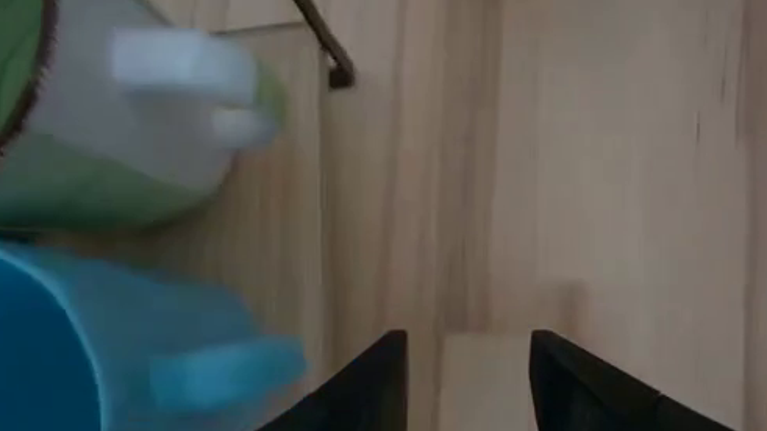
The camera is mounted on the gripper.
<question>Would the hand remain short of the blue mug located at (22,344) following a 7.3 cm forward move along its axis?</question>
<answer>no</answer>
<question>Identify whether the blue mug located at (22,344) is left or right of the gripper in the image.</question>
<answer>left</answer>
